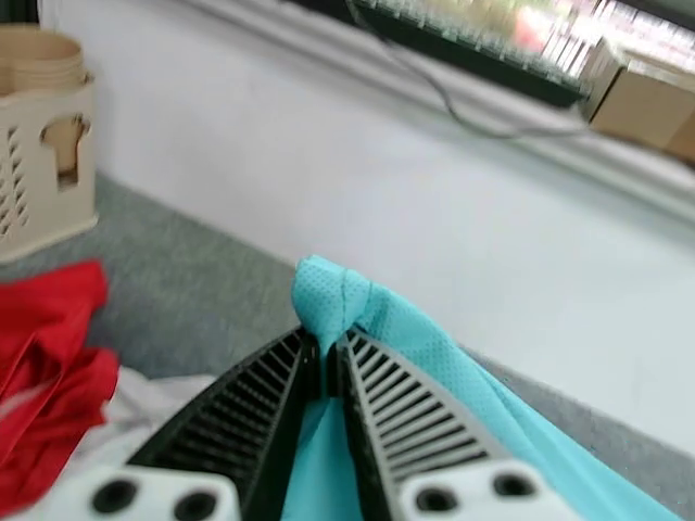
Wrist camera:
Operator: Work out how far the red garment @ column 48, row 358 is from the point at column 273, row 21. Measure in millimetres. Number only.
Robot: 326
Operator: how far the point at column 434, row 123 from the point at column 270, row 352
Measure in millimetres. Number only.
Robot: 364
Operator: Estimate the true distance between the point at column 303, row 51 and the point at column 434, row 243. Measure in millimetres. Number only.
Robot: 220
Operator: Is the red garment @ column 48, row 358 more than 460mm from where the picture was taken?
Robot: No.
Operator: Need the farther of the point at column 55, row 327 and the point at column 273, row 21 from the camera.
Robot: point at column 273, row 21
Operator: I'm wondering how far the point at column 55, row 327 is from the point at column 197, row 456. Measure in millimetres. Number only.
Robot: 306
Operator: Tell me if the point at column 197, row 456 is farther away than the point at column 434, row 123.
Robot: No.
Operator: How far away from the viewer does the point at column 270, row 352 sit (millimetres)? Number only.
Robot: 118
